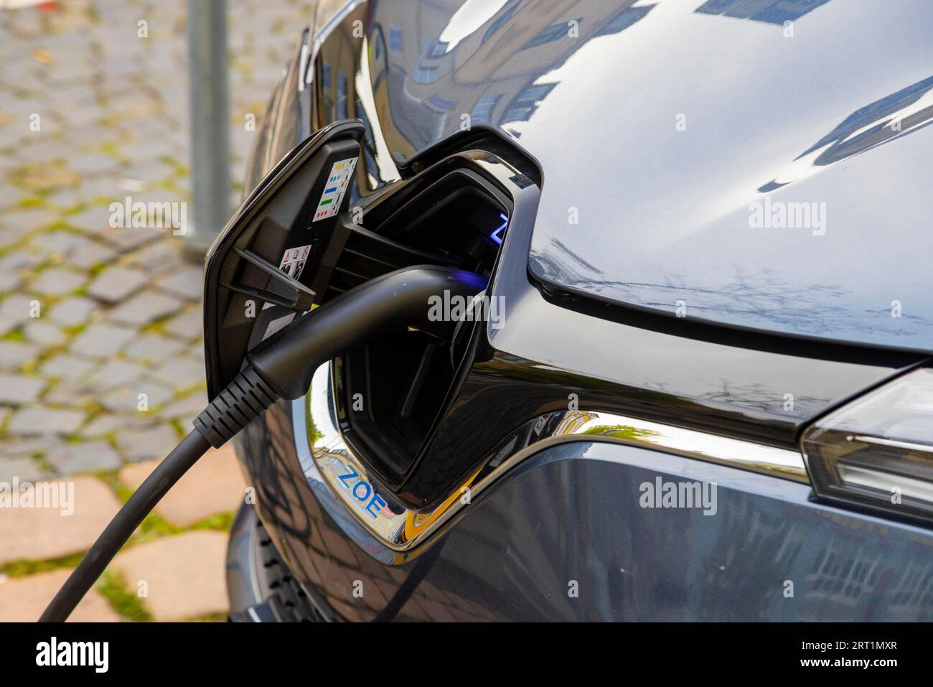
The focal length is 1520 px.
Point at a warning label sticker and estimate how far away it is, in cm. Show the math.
Pixel: (293, 263)
Edges: (263, 309), (308, 244)
Span in pixels = √((308 − 263)² + (309 − 244)²) = 79 px
Real span ≈ 5.9 cm
Distance from the camera = focal length × real span / span in pixels = 1520 × 5.9 / 79 = 113.5 cm
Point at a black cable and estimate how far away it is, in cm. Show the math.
Pixel: (270, 385)
Edges: (39, 620), (431, 265)
Span in pixels = √((431 − 39)² + (620 − 265)²) = 529 px
Real span ≈ 39.1 cm
Distance from the camera = focal length × real span / span in pixels = 1520 × 39.1 / 529 = 112.3 cm
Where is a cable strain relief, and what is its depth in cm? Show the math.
Pixel: (234, 408)
Edges: (202, 436), (264, 382)
Span in pixels = √((264 − 202)² + (436 − 382)²) = 82 px
Real span ≈ 6.1 cm
Distance from the camera = focal length × real span / span in pixels = 1520 × 6.1 / 82 = 113.1 cm
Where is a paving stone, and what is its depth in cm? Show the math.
Pixel: (196, 487)
Edges: (120, 481), (245, 484)
Span in pixels = √((245 − 120)² + (484 − 481)²) = 125 px
Real span ≈ 15.5 cm
Distance from the camera = focal length × real span / span in pixels = 1520 × 15.5 / 125 = 188.5 cm
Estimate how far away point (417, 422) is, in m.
1.214
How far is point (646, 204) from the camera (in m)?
1.037
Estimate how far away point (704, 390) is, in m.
0.987
